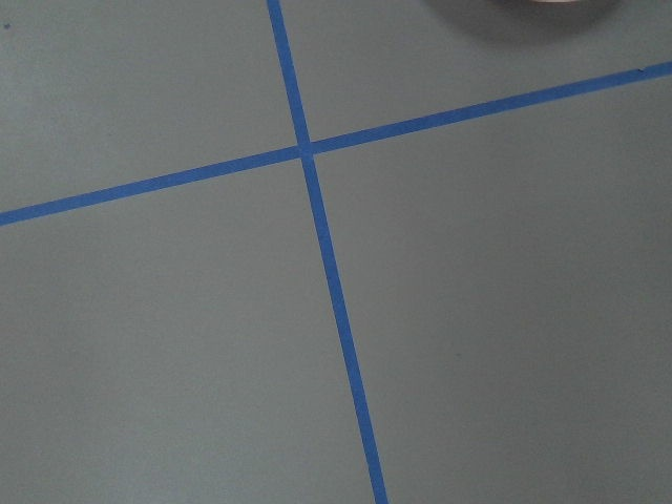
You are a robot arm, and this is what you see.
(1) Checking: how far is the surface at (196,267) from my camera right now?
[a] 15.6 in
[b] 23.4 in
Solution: [a]
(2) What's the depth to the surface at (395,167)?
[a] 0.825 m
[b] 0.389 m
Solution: [b]
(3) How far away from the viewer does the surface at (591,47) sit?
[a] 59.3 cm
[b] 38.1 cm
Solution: [b]
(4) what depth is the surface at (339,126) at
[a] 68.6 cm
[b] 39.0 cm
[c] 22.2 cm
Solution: [b]
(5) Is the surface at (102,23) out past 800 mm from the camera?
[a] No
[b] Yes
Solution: [a]
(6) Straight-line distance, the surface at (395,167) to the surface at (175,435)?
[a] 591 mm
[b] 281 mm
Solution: [b]
